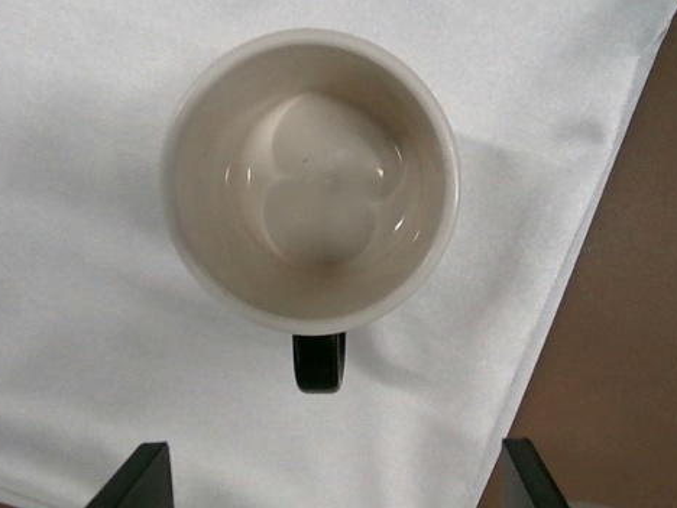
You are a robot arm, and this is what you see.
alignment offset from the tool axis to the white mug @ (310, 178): 0.7 inches left, 3.1 inches up
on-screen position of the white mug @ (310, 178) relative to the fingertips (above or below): above
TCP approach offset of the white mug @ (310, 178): 4.1 inches
